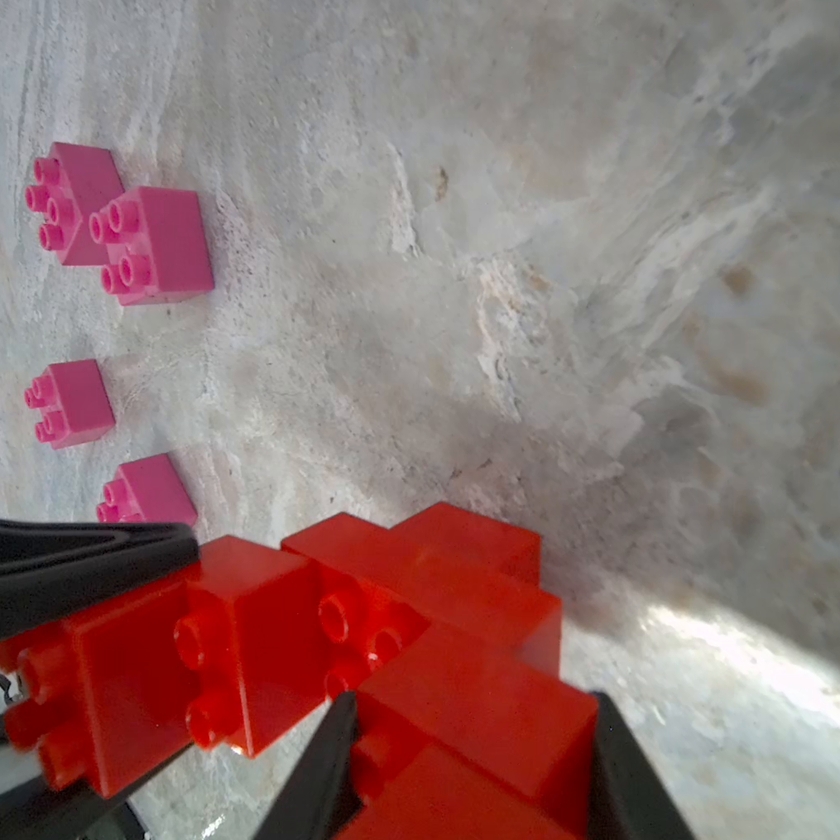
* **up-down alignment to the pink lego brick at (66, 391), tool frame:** 2.1cm down
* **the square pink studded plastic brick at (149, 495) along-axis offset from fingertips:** 12.3cm
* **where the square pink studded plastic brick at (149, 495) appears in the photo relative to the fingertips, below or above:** above
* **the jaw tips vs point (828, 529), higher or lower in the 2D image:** lower
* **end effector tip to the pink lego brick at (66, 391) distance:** 25.7cm
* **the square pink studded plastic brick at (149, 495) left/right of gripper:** left
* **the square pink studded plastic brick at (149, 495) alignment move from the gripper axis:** 13.8cm to the left, 4.3cm down
